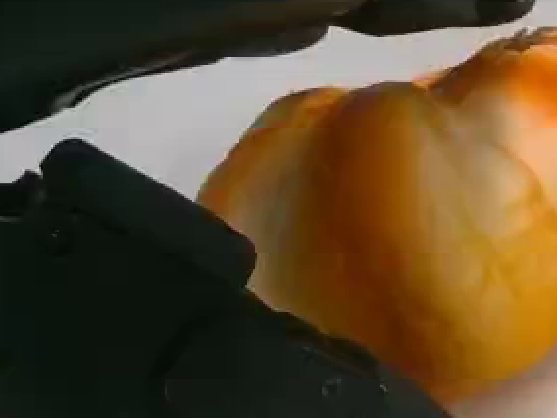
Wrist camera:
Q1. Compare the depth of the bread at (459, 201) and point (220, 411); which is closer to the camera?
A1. Point (220, 411)

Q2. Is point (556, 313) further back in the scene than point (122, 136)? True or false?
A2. False

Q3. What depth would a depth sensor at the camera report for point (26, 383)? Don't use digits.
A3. Nine centimetres

